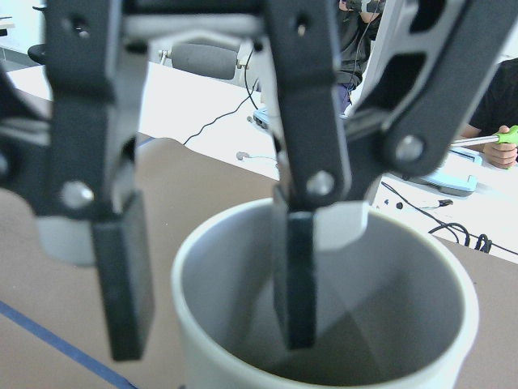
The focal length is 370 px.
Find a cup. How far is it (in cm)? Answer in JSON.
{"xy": [398, 305], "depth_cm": 13.5}
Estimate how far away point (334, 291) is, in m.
0.151
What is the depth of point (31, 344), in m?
0.347
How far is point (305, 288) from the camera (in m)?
0.085
